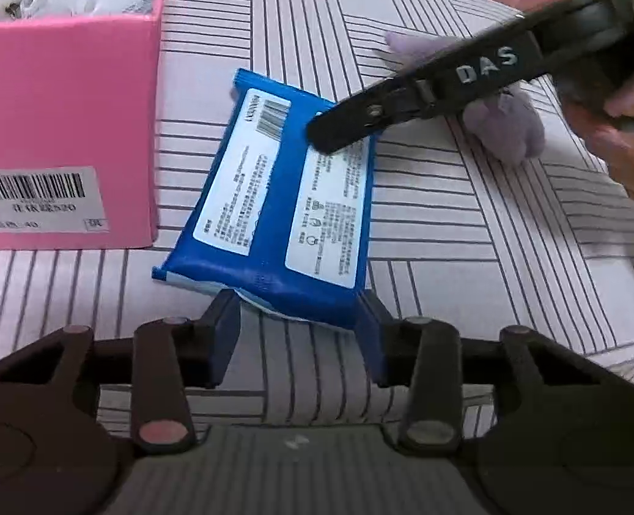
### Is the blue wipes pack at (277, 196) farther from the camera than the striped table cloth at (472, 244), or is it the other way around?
The striped table cloth.

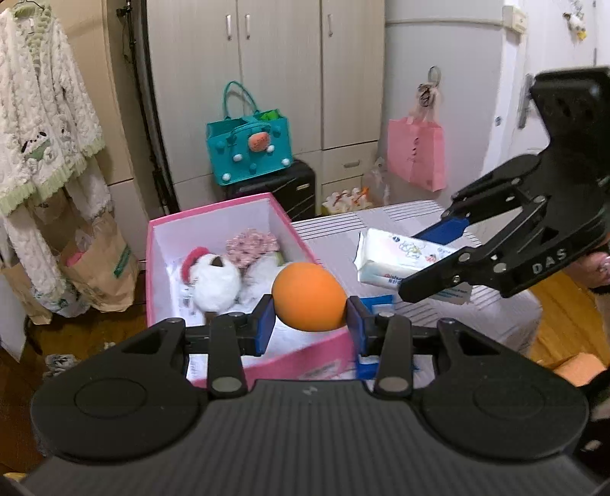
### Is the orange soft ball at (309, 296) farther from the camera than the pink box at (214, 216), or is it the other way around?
The pink box.

